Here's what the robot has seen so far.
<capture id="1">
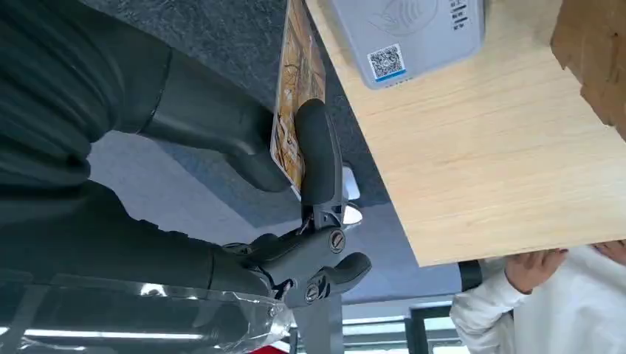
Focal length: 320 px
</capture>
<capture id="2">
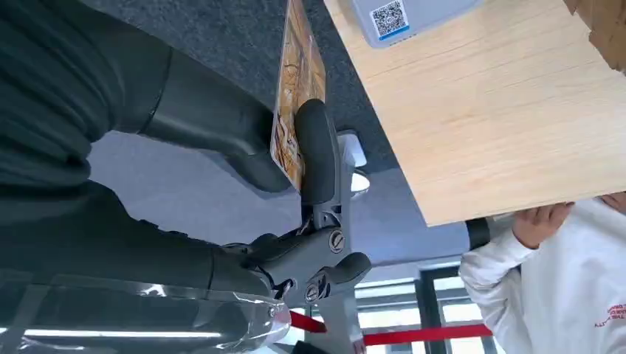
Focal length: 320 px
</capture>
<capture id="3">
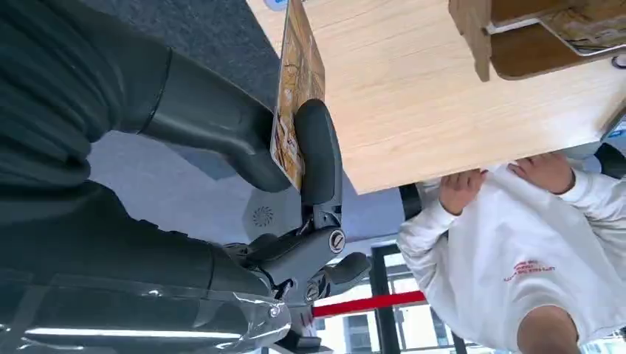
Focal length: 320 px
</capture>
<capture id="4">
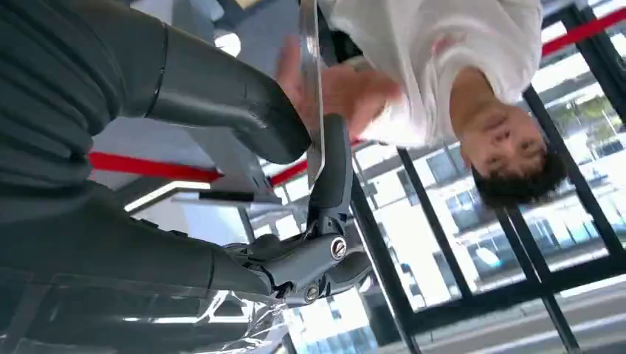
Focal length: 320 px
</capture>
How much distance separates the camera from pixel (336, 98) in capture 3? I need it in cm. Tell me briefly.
Looks like 41.4 cm.
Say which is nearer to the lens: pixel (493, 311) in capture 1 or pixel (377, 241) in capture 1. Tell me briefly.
Pixel (493, 311) in capture 1 is the nearer one.
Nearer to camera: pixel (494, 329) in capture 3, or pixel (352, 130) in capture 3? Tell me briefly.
Going with pixel (352, 130) in capture 3.
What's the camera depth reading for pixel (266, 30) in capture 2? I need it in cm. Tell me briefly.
About 112.7 cm from the camera.
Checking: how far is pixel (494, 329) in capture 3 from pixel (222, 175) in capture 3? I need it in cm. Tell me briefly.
Roughly 174.2 cm.
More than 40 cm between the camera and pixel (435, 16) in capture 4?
Yep
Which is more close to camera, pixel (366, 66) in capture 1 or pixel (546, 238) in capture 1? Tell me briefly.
Looks like pixel (366, 66) in capture 1.
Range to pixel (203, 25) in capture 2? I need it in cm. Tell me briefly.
Estimated at 110.0 cm.
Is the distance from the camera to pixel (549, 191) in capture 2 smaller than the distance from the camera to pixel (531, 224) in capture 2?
Yep
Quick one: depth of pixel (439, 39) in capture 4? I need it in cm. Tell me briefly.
Around 88.7 cm.
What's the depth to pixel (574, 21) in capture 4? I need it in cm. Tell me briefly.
Roughly 289.8 cm from the viewpoint.
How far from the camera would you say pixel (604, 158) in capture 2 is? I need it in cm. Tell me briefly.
Around 43.5 cm.
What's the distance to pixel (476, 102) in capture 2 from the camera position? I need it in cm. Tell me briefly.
I'd say 34.4 cm.
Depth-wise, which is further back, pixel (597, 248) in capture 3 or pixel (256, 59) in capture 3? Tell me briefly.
That would be pixel (256, 59) in capture 3.
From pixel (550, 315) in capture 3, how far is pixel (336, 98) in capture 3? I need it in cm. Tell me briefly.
I'd say 83.1 cm.
